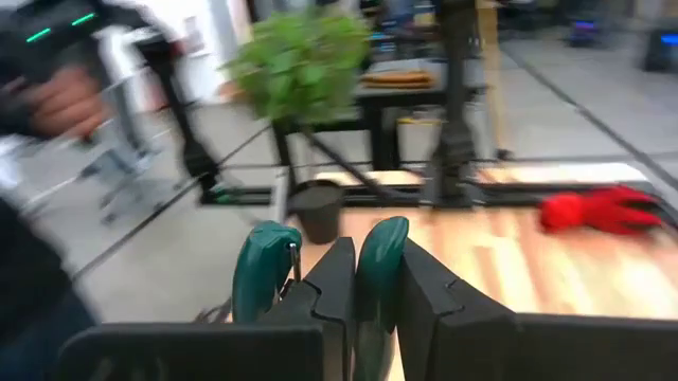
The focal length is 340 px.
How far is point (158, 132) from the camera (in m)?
4.731
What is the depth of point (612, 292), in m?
0.492
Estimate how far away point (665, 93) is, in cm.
355.1
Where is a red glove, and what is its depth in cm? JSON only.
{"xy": [610, 210], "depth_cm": 58.1}
